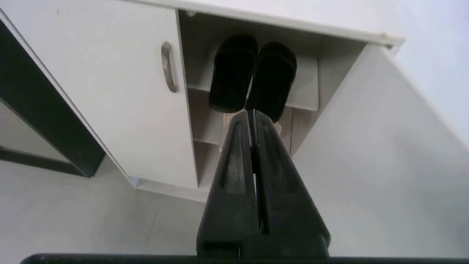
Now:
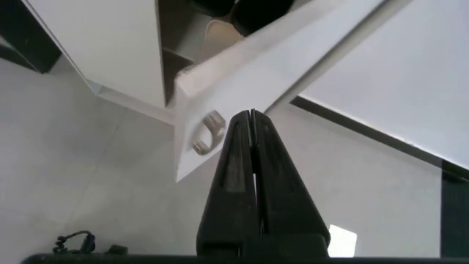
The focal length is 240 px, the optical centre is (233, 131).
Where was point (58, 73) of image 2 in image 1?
[101, 175]
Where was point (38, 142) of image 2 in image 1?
[88, 242]
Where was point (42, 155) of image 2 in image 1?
[91, 253]
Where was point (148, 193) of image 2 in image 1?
out of view
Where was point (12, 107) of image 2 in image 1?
[66, 212]
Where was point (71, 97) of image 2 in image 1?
[114, 193]
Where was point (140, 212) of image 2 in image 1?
out of view
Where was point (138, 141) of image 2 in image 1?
[177, 224]
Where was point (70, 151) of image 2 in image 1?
[116, 245]
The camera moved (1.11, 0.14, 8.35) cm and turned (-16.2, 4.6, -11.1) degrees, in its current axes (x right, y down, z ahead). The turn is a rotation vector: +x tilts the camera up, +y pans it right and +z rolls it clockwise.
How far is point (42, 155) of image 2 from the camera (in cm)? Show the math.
In image 1: (91, 253)
Lens distortion: small
Without the rotation = (91, 253) rotated by (16.2, -4.6, 11.1) degrees = (63, 152)
Disparity in x = 63 − 42 = 21 px
Pixels from centre = 63 − 233 = -170 px
Depth = (focal length × move right − pixels from centre × move ahead) ÷ disparity = (240 × 1.11 − (-170) × 8.35) ÷ 21 = (266.4 − (-1419.5)) ÷ 21 = 1685.9 ÷ 21 = 80.3 cm
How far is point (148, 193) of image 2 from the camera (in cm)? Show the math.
In image 1: out of view, so can't triangulate
Depth by eye ≈ 82.2 cm
